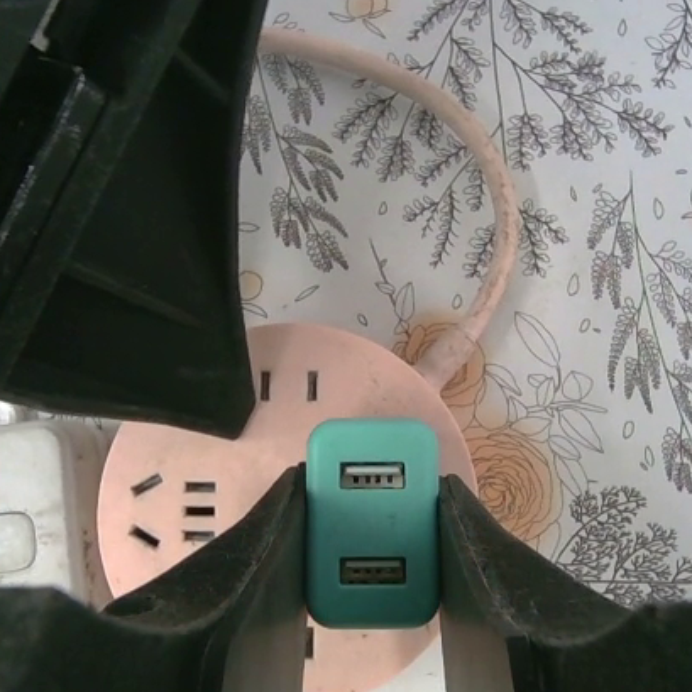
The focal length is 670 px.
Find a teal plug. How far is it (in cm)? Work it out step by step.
Location: (371, 467)
Opposite edges: (373, 420), (373, 626)
Span in the image = 626 - 420 = 206 px
Real span: about 3.9 cm
Distance = focal length * real span / span in the image = 670 * 3.9 / 206 = 12.7 cm
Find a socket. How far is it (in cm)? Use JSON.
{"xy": [318, 374], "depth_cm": 17.8}
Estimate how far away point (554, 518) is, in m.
0.20
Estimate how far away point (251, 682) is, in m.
0.07
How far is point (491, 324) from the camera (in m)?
0.21
